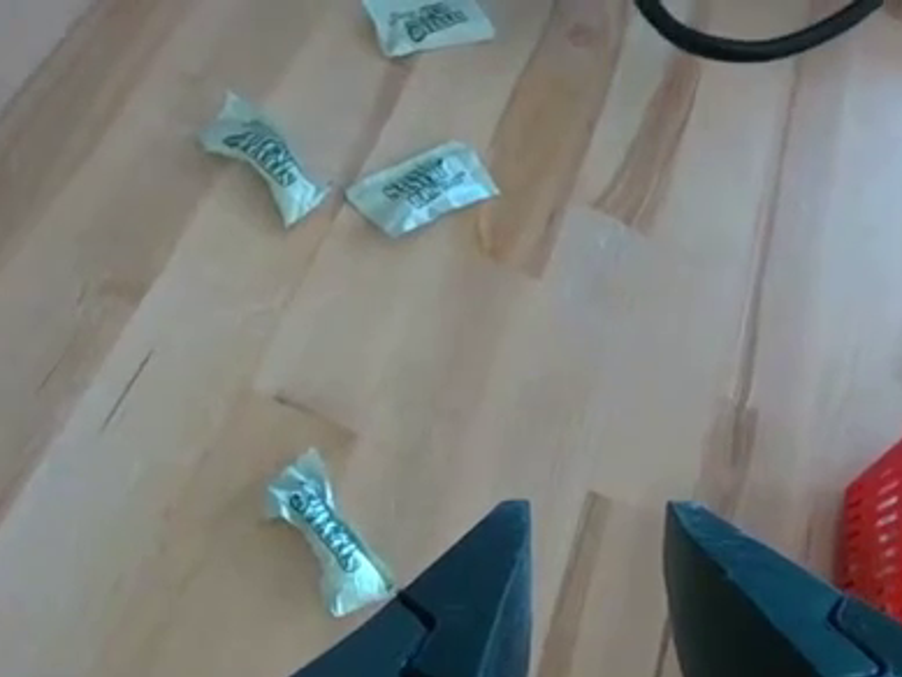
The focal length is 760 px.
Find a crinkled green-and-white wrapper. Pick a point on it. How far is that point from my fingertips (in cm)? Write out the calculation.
Where the fingertips would meet: pixel (616, 542), depth ~ 10.9 cm
Crinkled green-and-white wrapper: pixel (239, 137), depth ~ 29.4 cm
Ahead = object depth - fingertip depth = 29.4 - 10.9 = 18.5 cm
Right of the fingertips ~ -12.9 cm
Down from the fingertips ~ -12.6 cm
Distance = sqrt(ahead**2 + right**2 + down**2) = sqrt(18.5**2 + (-12.9)**2 + (-12.6)**2) = 25.8 cm
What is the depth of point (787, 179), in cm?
39.0
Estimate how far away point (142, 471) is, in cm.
24.7
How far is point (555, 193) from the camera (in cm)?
33.9
